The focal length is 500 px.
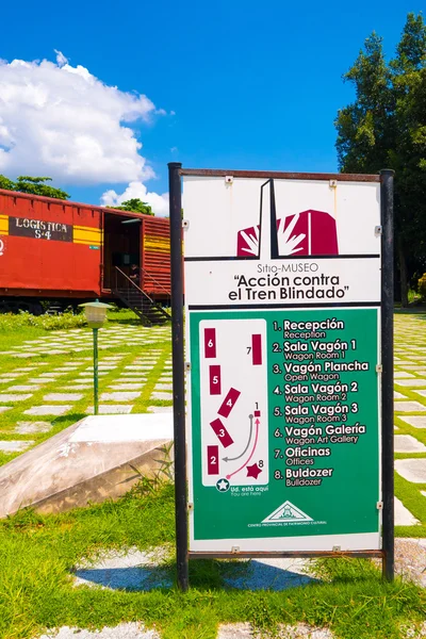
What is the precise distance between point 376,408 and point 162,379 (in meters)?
5.64

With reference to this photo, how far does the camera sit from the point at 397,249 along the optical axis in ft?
91.6

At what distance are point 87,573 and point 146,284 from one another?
640 inches

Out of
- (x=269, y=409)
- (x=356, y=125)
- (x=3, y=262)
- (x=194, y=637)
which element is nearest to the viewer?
(x=194, y=637)

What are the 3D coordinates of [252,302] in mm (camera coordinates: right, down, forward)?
(177, -73, 2211)

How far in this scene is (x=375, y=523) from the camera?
7.36 ft

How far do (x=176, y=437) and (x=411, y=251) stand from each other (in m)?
27.8

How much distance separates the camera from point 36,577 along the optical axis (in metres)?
2.26

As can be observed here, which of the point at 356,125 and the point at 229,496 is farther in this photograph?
the point at 356,125

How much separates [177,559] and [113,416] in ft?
6.25

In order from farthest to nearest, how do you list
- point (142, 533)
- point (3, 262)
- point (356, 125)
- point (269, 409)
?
point (356, 125) > point (3, 262) > point (142, 533) > point (269, 409)

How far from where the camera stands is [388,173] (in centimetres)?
220

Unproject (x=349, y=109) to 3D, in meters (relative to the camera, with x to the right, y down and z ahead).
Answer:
(7.65, -11.76, 27.81)

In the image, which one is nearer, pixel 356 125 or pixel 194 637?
pixel 194 637

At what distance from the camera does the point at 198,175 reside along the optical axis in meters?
2.15

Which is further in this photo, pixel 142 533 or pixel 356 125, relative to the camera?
pixel 356 125

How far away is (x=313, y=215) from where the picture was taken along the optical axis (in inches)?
86.4

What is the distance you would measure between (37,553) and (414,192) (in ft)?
84.7

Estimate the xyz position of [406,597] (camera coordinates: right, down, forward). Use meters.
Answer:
(0.82, 1.18, 2.12)

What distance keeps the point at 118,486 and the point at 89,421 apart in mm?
837

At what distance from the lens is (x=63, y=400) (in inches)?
244

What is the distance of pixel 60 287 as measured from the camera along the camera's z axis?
51.9 feet

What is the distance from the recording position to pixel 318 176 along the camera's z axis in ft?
7.14
